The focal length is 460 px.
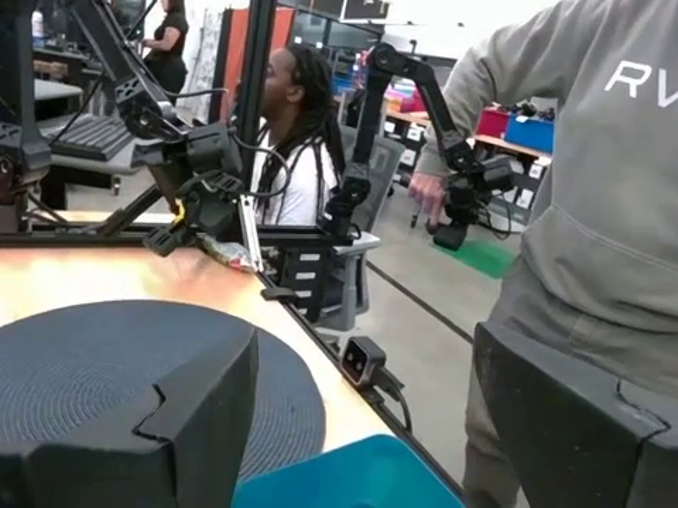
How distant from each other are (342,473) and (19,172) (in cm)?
61.2

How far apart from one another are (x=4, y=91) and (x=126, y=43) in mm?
182

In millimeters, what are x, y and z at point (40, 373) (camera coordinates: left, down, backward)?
(297, 119, -438)

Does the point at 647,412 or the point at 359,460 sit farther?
the point at 359,460

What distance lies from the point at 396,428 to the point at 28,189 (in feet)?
2.07

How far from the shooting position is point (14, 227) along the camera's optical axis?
0.67 m

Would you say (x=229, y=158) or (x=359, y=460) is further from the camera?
(x=229, y=158)

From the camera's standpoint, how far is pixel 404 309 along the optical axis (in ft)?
8.62

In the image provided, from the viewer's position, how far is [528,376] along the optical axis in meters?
0.08

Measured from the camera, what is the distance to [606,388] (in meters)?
0.07

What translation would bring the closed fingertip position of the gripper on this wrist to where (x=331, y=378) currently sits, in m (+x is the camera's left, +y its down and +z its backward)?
(0.016, 0.127, -0.426)

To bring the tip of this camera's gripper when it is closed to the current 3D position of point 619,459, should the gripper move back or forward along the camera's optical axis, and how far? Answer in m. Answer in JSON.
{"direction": "back", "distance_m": 0.047}

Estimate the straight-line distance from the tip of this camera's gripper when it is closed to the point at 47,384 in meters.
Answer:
0.44

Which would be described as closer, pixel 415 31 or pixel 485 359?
pixel 485 359

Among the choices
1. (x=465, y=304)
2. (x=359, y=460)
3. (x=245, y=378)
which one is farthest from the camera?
(x=465, y=304)

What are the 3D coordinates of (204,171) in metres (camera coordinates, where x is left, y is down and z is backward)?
(0.195, -0.119, -0.654)

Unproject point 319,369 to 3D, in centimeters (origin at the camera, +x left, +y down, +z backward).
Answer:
(2.4, 13.9, -55.0)

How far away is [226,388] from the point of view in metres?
0.08

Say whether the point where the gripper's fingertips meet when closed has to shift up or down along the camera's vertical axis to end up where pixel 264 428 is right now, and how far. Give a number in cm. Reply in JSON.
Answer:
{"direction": "down", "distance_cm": 14.9}

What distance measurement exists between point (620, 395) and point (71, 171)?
43.32 inches

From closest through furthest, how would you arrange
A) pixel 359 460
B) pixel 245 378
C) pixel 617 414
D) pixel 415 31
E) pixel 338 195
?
pixel 617 414 < pixel 245 378 < pixel 359 460 < pixel 338 195 < pixel 415 31

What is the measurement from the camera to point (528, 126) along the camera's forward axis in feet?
10.98

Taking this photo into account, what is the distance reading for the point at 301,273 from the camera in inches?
38.65

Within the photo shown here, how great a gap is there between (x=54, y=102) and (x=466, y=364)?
6.517 feet

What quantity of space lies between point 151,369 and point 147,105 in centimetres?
34.7

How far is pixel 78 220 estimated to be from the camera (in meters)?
0.75

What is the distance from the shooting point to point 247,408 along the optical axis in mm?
93
